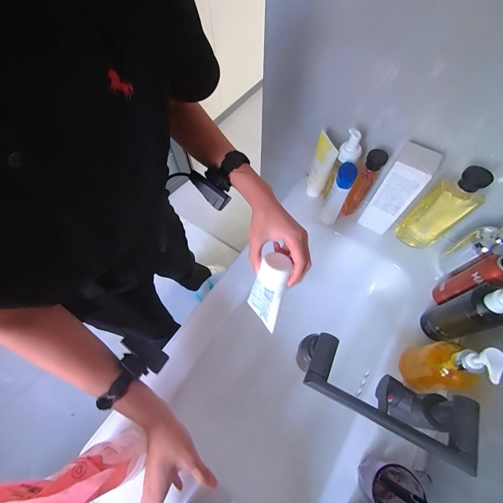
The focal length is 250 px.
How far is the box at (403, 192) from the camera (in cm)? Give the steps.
Endpoints: (426, 147), (374, 232)
Real size: about 21.4 cm
Size in the image = sqrt((426 - 374)^2 + (232 - 147)^2) = 100 px
Depth = focal length * real size / size in the image = 250 * 21.4 / 100 = 53.5 cm
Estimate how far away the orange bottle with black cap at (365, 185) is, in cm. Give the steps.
Endpoints: (382, 149), (342, 215)
Real size: about 17.8 cm
Size in the image = sqrt((382 - 342)^2 + (215 - 149)^2) = 77 px
Depth = focal length * real size / size in the image = 250 * 17.8 / 77 = 57.8 cm
